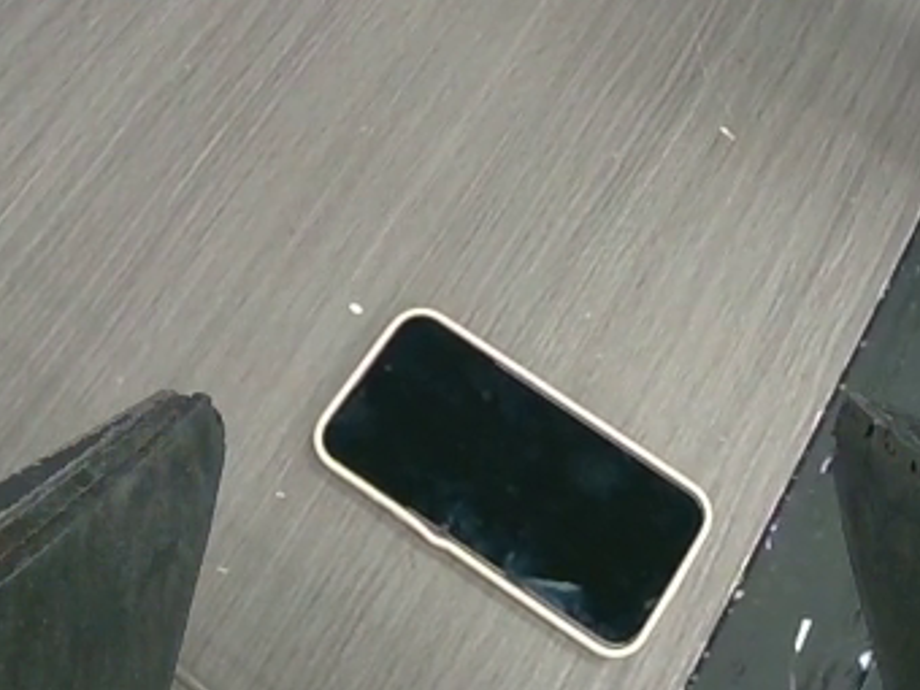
quick check: the phone left or right of the tool tip -> left
I'd like the distance from the camera to the phone. Report lengths in inches. Roughly is fine. -> 16 in
